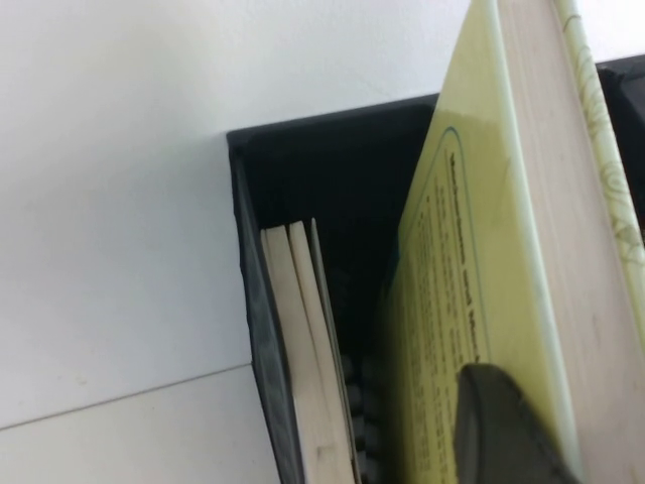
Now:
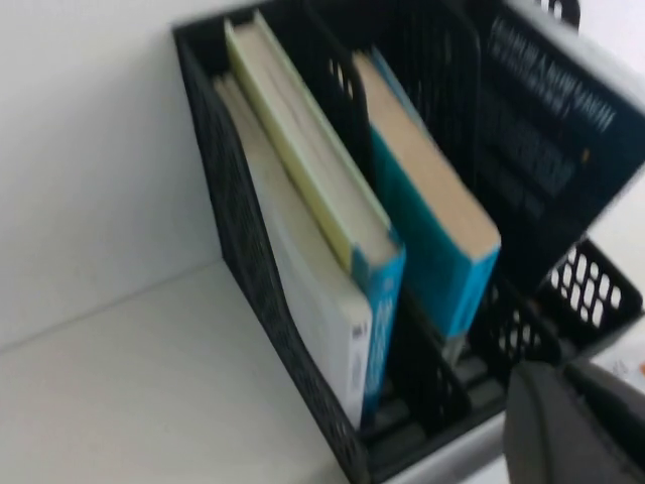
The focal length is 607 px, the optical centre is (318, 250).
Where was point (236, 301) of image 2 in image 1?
[253, 431]
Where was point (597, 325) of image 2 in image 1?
out of view
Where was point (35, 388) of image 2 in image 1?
out of view
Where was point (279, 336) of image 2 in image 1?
out of view
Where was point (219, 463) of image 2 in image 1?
out of view
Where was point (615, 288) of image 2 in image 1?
out of view
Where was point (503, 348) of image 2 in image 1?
out of view
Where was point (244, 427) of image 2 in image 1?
out of view
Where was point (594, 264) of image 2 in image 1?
out of view
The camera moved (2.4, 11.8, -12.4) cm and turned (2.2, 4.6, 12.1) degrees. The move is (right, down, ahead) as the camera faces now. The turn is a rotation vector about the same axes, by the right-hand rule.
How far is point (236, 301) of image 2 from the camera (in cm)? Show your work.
Same point in image 1: (253, 431)
Lens distortion: small
Without the rotation = (253, 431) rotated by (-2.2, -4.6, -12.1) degrees = (245, 473)
Parallax in y = 473 − 301 = 172 px
Pixels from centre = 473 − 250 = 223 px
Depth = (focal length × move down − pixels from centre × move ahead) ÷ parallax = (607 × 11.8 − 223 × (-12.4)) ÷ 172 = (7162.6 − (-2765.2)) ÷ 172 = 9927.8 ÷ 172 = 57.7 cm
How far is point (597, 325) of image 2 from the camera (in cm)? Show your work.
Same point in image 1: out of view, so can't triangulate
Depth ≈ 50.5 cm
